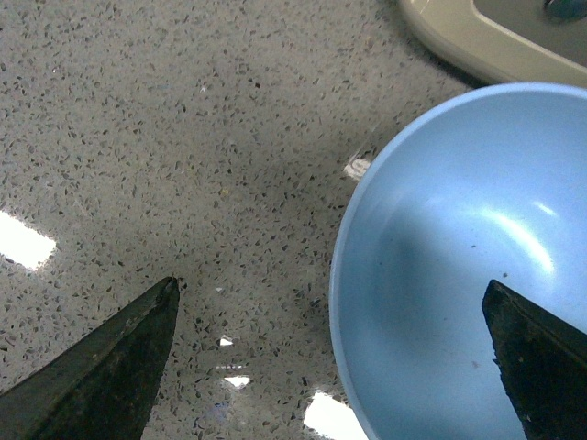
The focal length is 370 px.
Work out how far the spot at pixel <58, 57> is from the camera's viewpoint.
approximately 6 in
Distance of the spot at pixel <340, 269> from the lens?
approximately 4 in
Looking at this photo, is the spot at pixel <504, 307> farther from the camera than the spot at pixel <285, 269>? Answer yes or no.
no
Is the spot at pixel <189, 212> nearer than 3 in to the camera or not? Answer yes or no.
no
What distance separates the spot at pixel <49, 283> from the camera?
approximately 6 in
